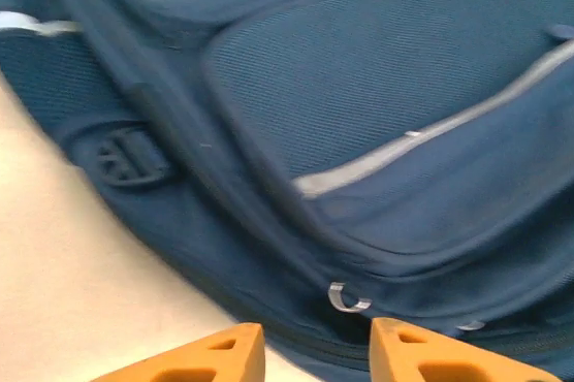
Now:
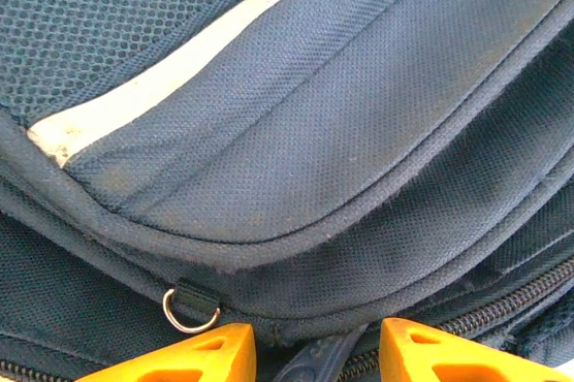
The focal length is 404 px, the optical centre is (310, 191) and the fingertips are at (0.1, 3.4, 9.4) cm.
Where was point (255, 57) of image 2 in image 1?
[408, 166]
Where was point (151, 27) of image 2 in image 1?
[348, 144]
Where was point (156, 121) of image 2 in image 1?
[358, 186]
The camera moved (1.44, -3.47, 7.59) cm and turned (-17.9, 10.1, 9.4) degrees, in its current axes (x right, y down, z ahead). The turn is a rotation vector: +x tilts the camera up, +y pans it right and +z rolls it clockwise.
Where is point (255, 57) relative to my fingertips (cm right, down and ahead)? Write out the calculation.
In image 1: (408, 166)
Lens distortion: small
With the camera's turn undone = (408, 166) rotated by (17.9, -10.1, -9.4) degrees = (323, 24)
Shift in x = 323 - 255 = 68 px
Pixels from centre = 323 - 310 = 13 px
Depth = (focal length * move right - pixels from centre * move ahead) / shift = (404 * 1.44 - 13 * 7.59) / 68 = (581.76 - 98.67) / 68 = 483.09 / 68 = 7.1 cm
Right of the camera = (x - centre x) * depth / focal length = (255 - 310) * 7.1 / 404 = -1.0 cm
Down from the camera = (y - centre y) * depth / focal length = (57 - 191) * 7.1 / 404 = -2.4 cm
From the fingertips = (right, down, depth) - fingertips = (-1.0, -2.4, 7.1) - (0.1, 3.4, 9.4) = (-1.1, -5.8, -2.3) cm
If I closed now, would that point be between the fingertips? no
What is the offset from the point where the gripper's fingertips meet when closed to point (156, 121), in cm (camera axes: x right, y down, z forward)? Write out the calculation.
In image 1: (358, 186)
Lens distortion: small
With the camera's turn undone = (358, 186) rotated by (17.9, -10.1, -9.4) degrees = (275, 53)
Shift in x = 275 - 156 = 119 px
Pixels from centre = 275 - 310 = -35 px
Depth = (focal length * move right - pixels from centre * move ahead) / shift = (404 * 1.44 - (-35) * 7.59) / 119 = (581.76 - (-265.65)) / 119 = 847.41 / 119 = 7.1 cm
Right of the camera = (x - centre x) * depth / focal length = (156 - 310) * 7.1 / 404 = -2.7 cm
Down from the camera = (y - centre y) * depth / focal length = (121 - 191) * 7.1 / 404 = -1.2 cm
From the fingertips = (right, down, depth) - fingertips = (-2.7, -1.2, 7.1) - (0.1, 3.4, 9.4) = (-2.8, -4.6, -2.3) cm
If I closed now, would that point be between the fingertips? no
